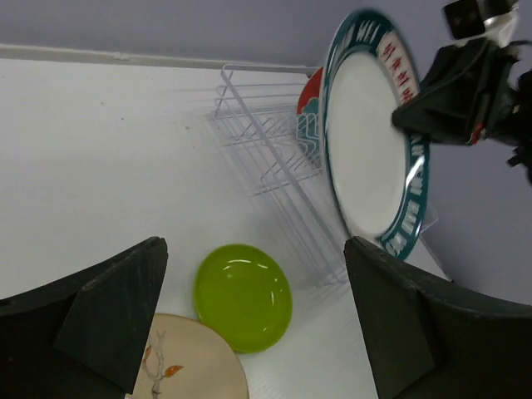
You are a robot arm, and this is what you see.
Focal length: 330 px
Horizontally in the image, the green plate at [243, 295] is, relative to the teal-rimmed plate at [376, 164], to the left.
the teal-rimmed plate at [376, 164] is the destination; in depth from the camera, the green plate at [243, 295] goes closer
